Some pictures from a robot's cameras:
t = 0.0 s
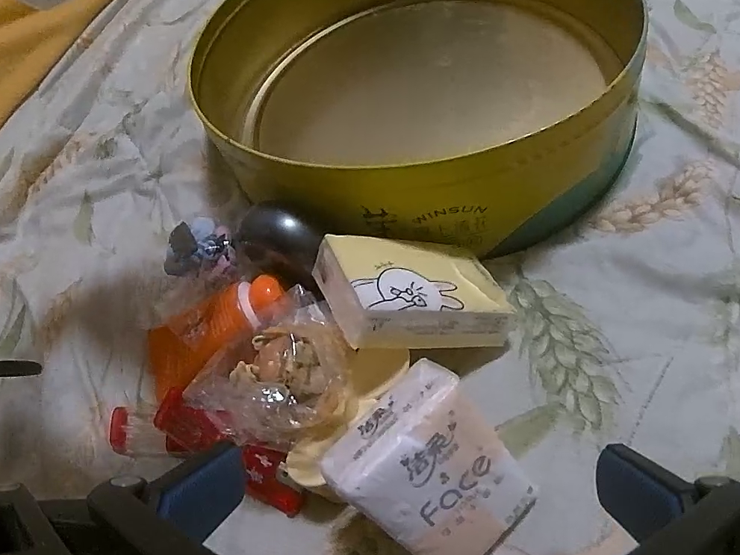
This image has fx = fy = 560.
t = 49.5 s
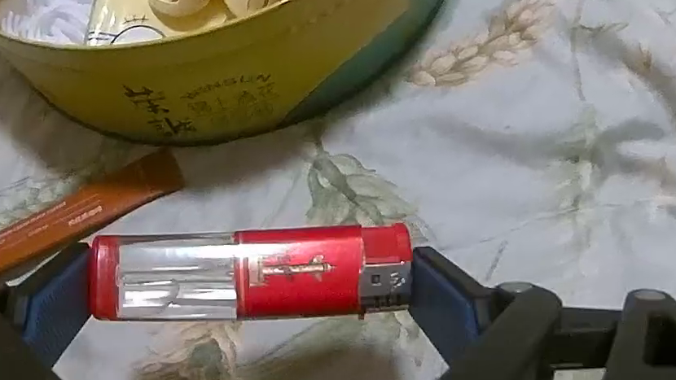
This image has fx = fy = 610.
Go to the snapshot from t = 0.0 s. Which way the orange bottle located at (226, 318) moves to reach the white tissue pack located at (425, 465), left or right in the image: right.
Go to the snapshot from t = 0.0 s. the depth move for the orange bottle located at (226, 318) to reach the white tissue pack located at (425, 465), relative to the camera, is closer
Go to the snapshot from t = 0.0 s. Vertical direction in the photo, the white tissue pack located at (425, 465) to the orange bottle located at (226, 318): up.
